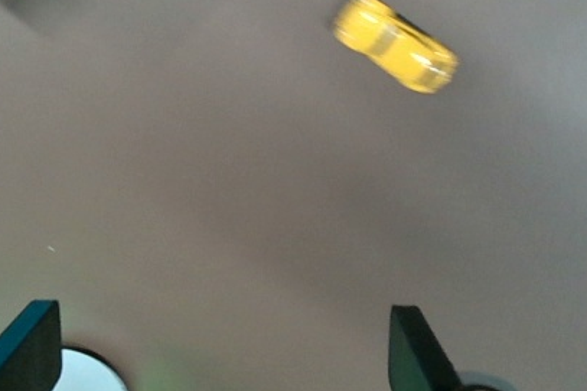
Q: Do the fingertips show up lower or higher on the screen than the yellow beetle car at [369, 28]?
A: lower
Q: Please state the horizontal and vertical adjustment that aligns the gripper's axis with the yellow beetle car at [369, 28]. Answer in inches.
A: right 4; up 5
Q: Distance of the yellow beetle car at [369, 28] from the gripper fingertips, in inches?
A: 14
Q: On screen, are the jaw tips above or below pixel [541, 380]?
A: above
